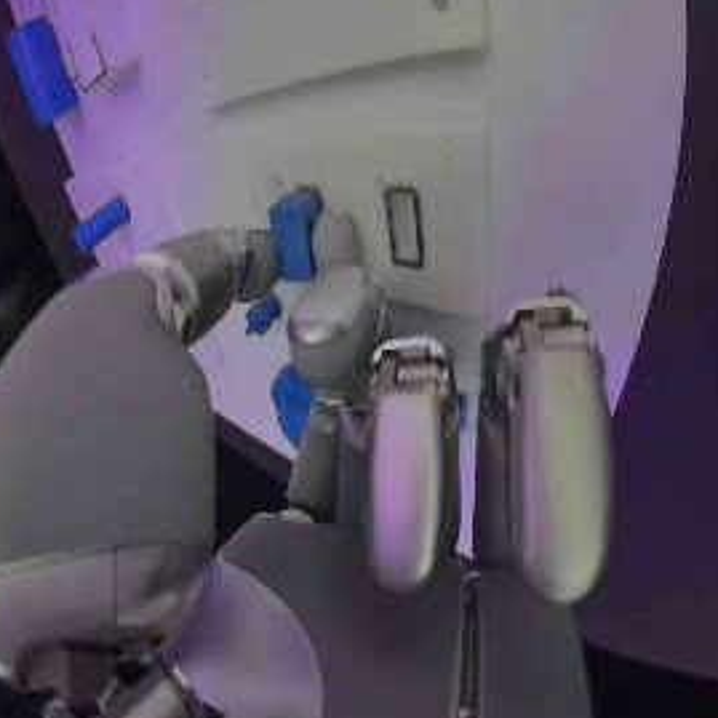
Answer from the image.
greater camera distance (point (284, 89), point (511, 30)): Point (284, 89).
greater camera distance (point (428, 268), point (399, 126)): Point (428, 268).
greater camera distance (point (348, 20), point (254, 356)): Point (254, 356).
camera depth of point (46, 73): 14.7 centimetres.
